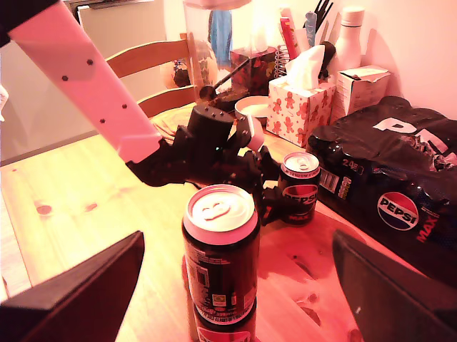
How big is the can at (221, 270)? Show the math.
Real span ≈ 13.1 cm
Edge pixels: (221, 184), (221, 324)
Span in pixels = 324 - 184 = 140 px
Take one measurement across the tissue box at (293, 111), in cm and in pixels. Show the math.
Real span ≈ 13.9 cm
Edge pixels: (268, 107), (329, 117)
Span in pixels = sqrt((329 - 268)^2 + (117 - 107)^2) = 62 px
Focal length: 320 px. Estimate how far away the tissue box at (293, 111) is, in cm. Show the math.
Distance = focal length * real span / span in pixels = 320 * 13.9 / 62 = 71.7 cm
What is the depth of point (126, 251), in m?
0.112
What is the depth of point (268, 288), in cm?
45.1
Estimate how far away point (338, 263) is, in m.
0.126
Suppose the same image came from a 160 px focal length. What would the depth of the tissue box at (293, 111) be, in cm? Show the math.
Distance = focal length * real span / span in pixels = 160 * 13.9 / 62 = 35.9 cm
